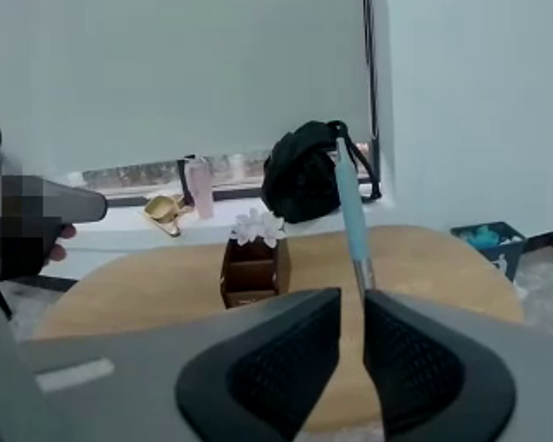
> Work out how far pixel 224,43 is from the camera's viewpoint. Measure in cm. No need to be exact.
About 97 centimeters.
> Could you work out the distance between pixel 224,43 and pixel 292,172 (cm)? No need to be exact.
About 65 centimeters.
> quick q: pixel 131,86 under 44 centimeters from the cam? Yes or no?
No.
